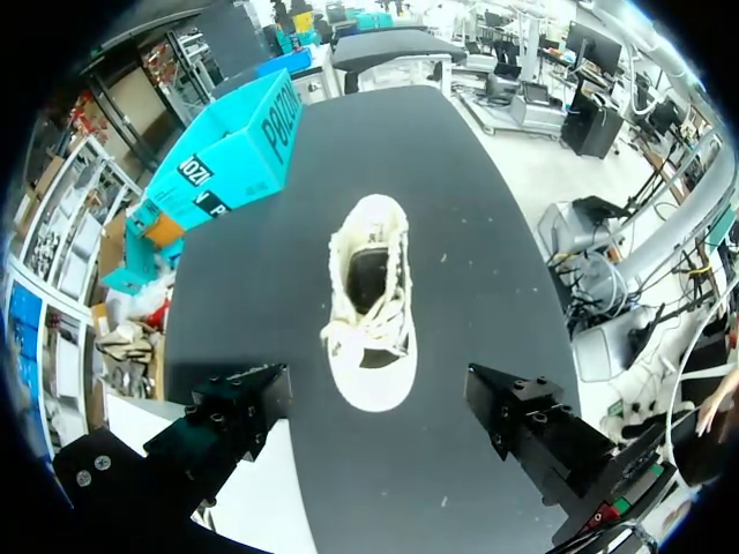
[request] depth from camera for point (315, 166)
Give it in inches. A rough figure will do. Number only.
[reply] 17
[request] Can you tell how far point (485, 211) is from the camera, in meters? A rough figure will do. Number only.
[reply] 0.34
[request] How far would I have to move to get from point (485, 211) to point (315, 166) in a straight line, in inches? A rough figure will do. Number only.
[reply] 13
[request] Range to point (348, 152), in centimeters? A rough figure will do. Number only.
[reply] 44
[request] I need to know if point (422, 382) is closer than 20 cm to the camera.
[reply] no
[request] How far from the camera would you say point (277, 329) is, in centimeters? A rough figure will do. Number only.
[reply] 32
